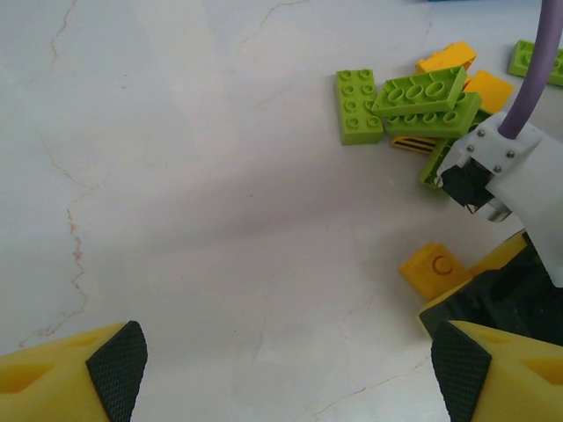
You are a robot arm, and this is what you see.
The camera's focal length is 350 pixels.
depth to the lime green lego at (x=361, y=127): 278 mm
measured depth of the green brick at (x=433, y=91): 248 mm
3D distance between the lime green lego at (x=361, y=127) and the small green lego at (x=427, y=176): 64 mm
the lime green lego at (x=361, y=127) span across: 28 mm
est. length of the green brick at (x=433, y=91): 65 mm
